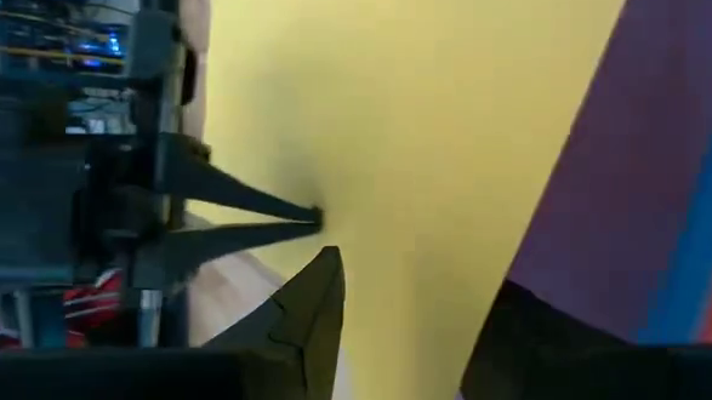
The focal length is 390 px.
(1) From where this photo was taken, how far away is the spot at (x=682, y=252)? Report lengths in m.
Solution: It's 0.092 m away.
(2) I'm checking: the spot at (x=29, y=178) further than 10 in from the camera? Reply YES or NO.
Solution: NO.
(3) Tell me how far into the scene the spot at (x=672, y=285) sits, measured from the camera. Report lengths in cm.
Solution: It's about 9.4 cm away.
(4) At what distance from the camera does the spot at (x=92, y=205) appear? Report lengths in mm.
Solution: Around 171 mm.
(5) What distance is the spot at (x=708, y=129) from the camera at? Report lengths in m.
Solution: It's 0.087 m away.
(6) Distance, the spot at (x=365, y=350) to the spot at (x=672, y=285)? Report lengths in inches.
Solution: Somewhere around 5.0 in.
